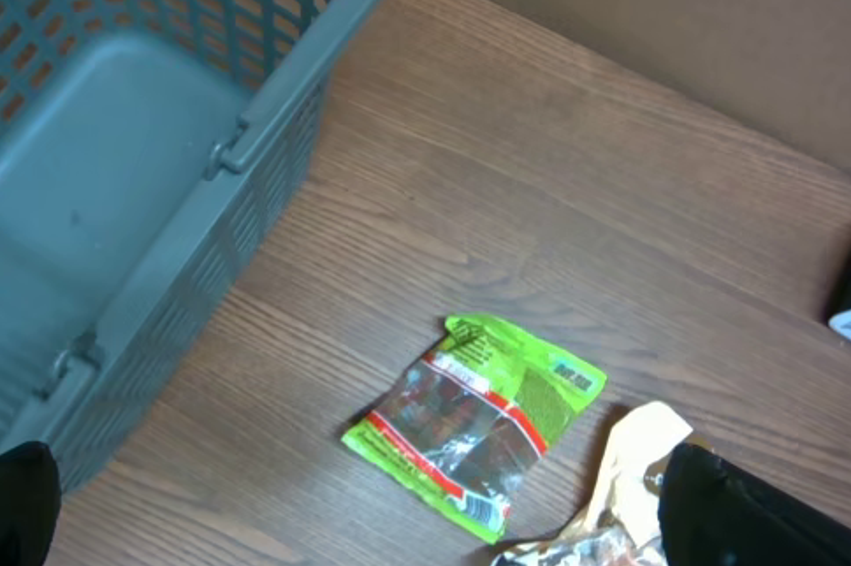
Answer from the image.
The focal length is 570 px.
Input: For my lab report, what is the width of the packet @ 482,405?
Output: 12.2 cm
Input: Find the real distance, not the image one, between the packet @ 482,405 and the basket @ 53,106.
Output: 44.6 cm
Input: Quick one: depth of the packet @ 482,405?
Output: 43.9 cm
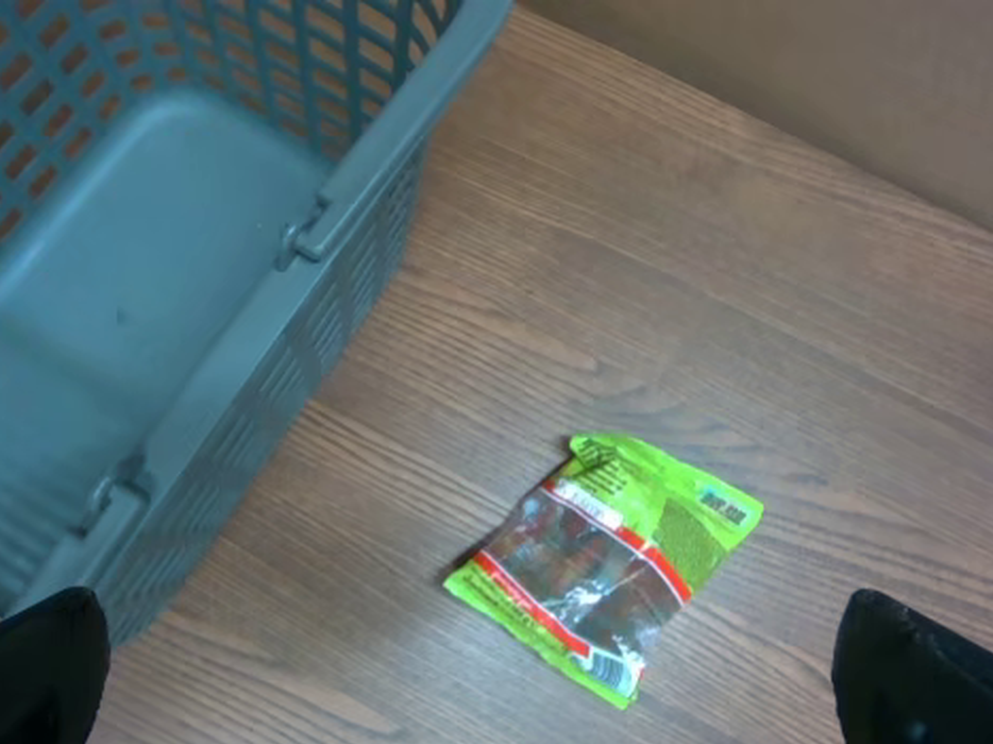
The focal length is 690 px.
Input: For my lab report, what is the width of the green packet?
Output: 12.0 cm
Input: Find the real distance, not the image one, between the green packet @ 619,534 and the basket @ 96,188.
Output: 44.7 cm
Input: Quick one: depth of the basket?
Output: 50.7 cm
